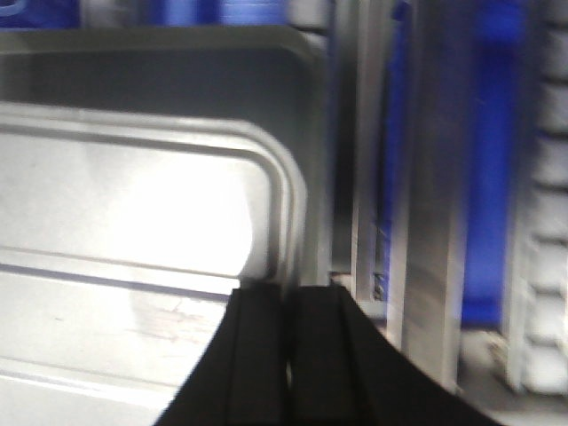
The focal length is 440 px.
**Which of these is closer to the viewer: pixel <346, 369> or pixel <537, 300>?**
Looks like pixel <346, 369>.

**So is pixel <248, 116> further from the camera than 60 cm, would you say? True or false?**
False

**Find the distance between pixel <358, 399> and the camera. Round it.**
I'd estimate 7 cm.

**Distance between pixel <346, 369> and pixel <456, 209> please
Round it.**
Straight line: 20 cm.

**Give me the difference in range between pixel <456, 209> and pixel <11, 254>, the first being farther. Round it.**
Around 12 cm deeper.

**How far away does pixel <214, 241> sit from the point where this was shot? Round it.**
The depth is 13 cm.

